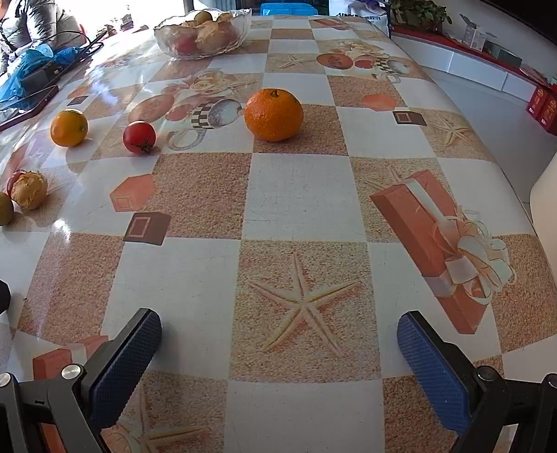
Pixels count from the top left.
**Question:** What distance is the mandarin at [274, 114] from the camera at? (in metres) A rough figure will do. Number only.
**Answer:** 0.16

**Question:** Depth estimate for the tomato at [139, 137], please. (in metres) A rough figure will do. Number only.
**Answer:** 0.16

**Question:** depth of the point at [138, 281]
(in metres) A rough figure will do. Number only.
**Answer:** 0.12

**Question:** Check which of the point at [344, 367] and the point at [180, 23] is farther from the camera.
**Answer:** point at [180, 23]

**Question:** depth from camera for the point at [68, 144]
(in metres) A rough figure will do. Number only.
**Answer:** 0.18

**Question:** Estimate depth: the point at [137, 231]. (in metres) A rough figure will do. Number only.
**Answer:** 0.14

